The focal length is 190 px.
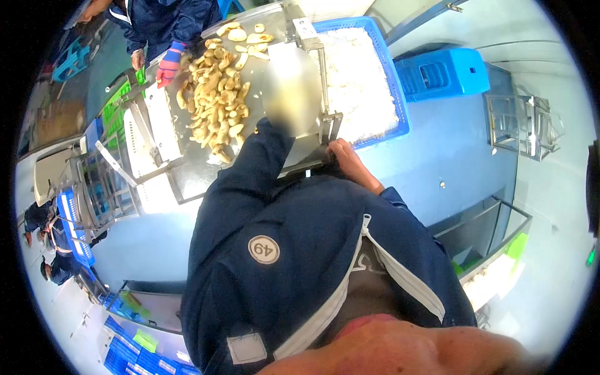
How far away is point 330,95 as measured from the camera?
698 millimetres

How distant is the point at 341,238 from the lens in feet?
0.62

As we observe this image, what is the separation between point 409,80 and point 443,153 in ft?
2.44

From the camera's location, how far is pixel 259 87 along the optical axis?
0.51 m

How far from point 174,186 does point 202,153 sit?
0.581 feet

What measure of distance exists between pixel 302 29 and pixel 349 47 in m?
0.52

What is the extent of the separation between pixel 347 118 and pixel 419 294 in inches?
29.04

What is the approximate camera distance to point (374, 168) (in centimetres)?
147.4

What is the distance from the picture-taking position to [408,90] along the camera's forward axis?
1.02m

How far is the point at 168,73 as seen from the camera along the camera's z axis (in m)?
0.39

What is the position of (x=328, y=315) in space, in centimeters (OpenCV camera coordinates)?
(1.4, 9.9, 12.7)

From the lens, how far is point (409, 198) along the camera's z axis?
5.177ft

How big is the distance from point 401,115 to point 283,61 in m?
0.56

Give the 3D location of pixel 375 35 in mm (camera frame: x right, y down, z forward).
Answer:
(278, -659, 597)

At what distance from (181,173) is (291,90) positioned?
47.3 centimetres

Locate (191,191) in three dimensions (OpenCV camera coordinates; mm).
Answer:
(-431, 10, 599)

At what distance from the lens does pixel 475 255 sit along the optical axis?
5.227ft

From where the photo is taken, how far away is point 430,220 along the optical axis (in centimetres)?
157.6
